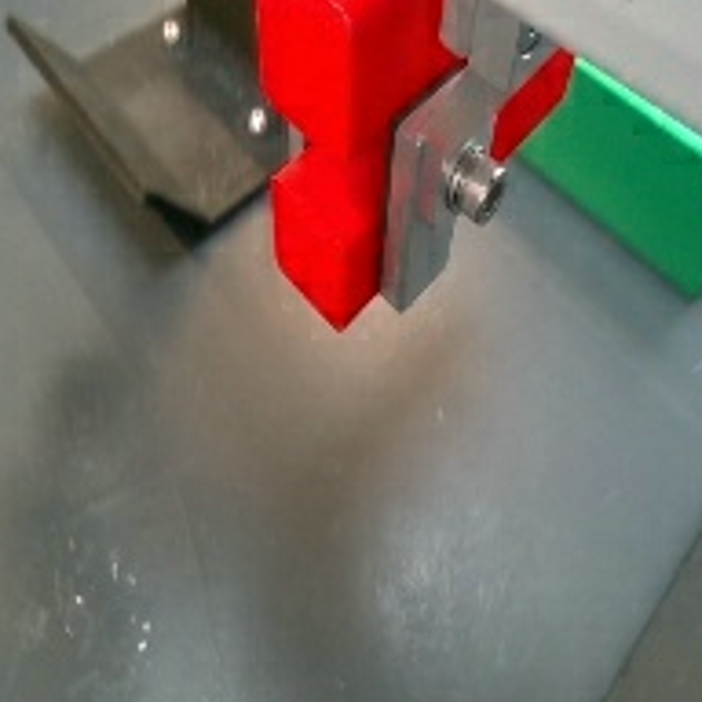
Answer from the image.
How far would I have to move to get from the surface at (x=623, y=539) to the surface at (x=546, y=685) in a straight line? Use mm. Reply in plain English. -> approx 53 mm
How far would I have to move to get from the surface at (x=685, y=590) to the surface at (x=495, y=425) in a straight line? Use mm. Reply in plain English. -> approx 74 mm
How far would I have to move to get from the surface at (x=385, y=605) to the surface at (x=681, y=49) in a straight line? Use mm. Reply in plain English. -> approx 160 mm
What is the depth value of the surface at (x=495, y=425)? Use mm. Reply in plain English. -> The camera is 228 mm from the surface at (x=495, y=425).
